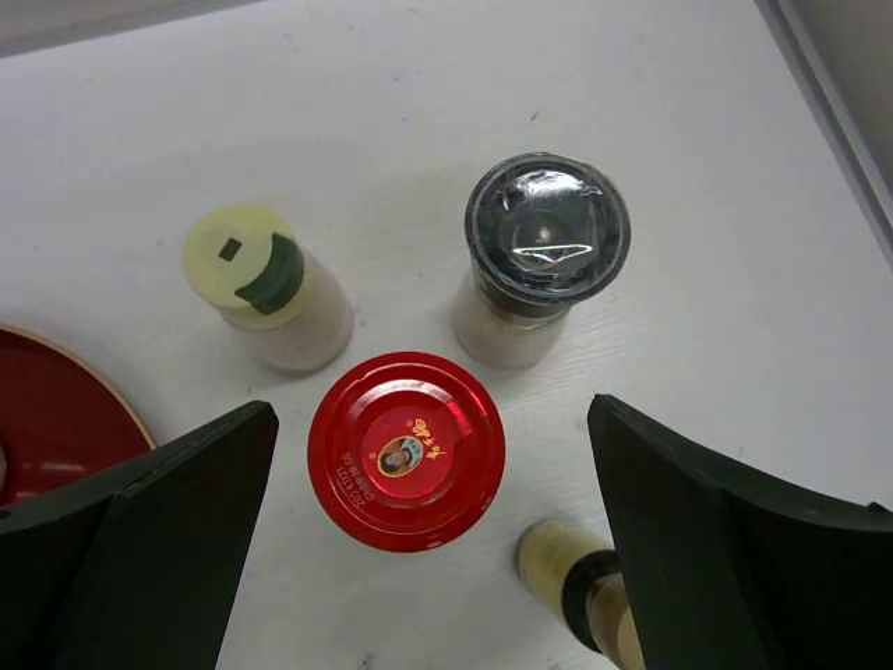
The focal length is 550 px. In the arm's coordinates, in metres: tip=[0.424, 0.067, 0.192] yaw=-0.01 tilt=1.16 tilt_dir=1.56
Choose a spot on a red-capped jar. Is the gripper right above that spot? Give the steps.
Red-capped jar: at (408, 438)
Where the gripper would land: (433, 427)
Gap right in the image: about -0.009 m
Gap up in the image: about -0.003 m
Image right, in the arm's axes = (cos(yaw), sin(yaw)) = (cos(-0.01), sin(-0.01)) = (1.000, -0.010)
Image up, in the arm's axes = (-sin(yaw), cos(yaw)) = (0.010, 1.000)
Move = gap right * image right + gap up * image up = -0.009 * (1.000, -0.010) + (-0.003) * (0.010, 1.000) = (-0.009, -0.003) m
Target = tip + move = (0.424, 0.067) + (-0.009, -0.003) = (0.415, 0.064) m
Length of the move = sqrt((-0.009)^2 + (-0.003)^2) = 0.009 m
Lined up (within 0.02 m)? 0.009 < 0.02, so yes
